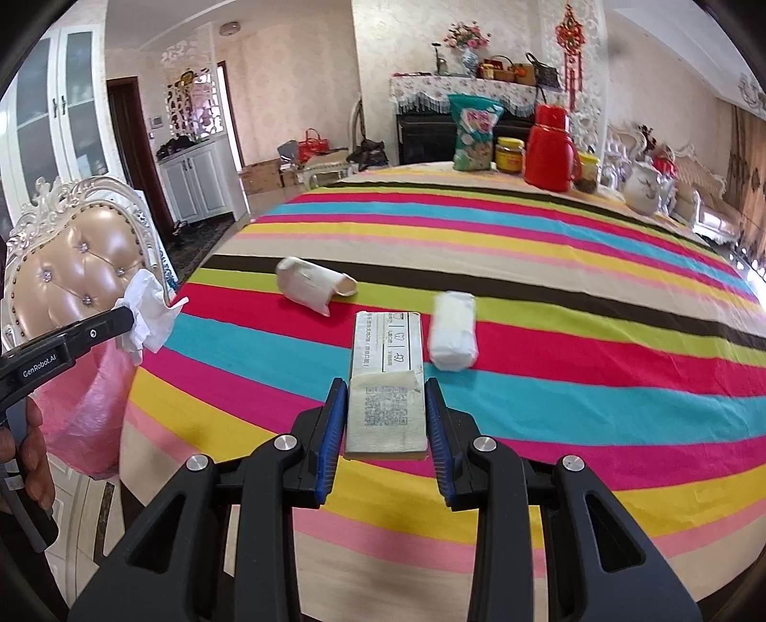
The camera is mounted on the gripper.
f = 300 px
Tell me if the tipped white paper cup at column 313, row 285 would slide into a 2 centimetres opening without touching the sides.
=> No.
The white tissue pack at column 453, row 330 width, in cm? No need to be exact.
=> ~4 centimetres.
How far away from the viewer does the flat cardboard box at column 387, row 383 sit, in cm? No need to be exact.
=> ~12 centimetres.
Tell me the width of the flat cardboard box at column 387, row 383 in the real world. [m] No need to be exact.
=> ~0.03 metres.
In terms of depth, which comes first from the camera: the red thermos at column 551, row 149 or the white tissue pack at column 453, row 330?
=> The white tissue pack.
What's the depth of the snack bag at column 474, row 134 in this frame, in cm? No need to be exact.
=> ~68 centimetres.
